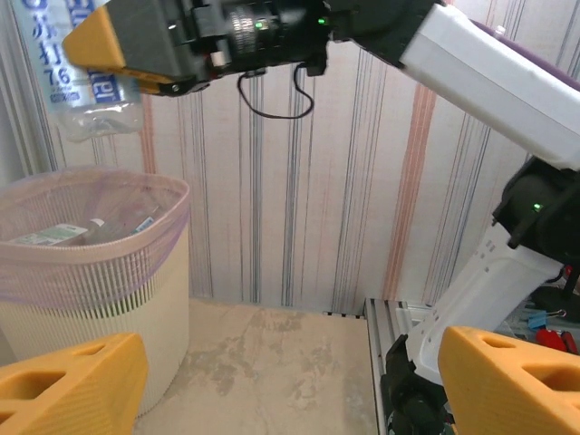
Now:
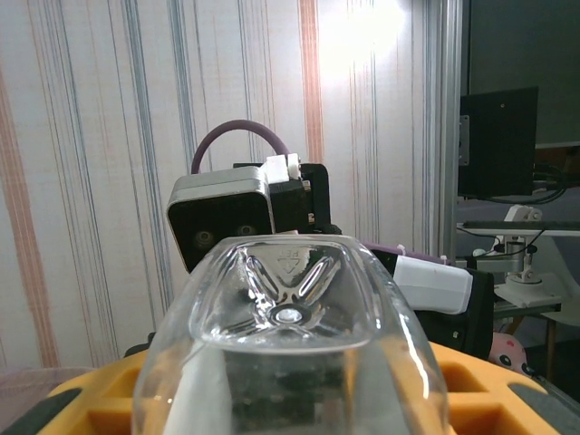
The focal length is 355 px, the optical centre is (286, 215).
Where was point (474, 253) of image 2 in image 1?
out of view
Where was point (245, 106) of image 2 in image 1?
out of view
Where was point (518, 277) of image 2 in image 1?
out of view
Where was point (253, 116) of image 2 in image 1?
out of view
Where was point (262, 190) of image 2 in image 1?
moved
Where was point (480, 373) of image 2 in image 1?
on the gripper
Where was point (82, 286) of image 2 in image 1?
[182, 119]
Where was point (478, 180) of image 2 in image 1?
out of view
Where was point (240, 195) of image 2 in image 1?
moved
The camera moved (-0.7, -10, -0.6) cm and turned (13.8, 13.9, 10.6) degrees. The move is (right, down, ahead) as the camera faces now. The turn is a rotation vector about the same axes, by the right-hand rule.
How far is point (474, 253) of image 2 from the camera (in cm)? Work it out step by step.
Same point in image 1: out of view, so can't triangulate
Depth by eye ≈ 86.0 cm
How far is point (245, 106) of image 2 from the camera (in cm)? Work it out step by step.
Same point in image 1: out of view, so can't triangulate
Depth by eye ≈ 63.2 cm
